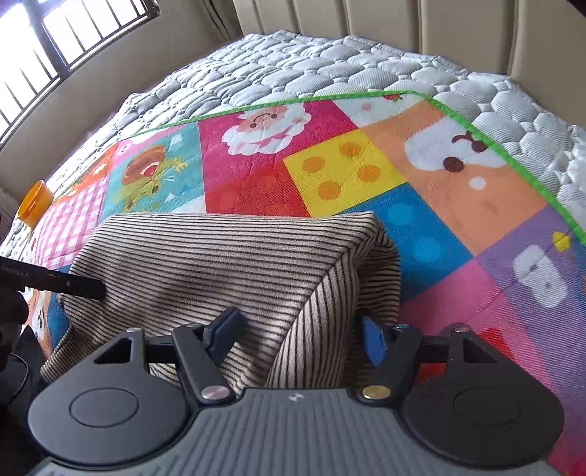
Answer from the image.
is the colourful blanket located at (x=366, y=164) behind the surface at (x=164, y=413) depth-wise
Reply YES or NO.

YES

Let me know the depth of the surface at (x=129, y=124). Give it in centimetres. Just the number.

55.4

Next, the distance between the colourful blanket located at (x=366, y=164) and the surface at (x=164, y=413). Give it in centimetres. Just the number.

26.3

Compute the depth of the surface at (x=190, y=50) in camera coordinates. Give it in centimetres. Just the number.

127.7

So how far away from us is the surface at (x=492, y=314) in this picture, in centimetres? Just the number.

13.5

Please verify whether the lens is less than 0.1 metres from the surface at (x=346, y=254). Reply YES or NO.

NO

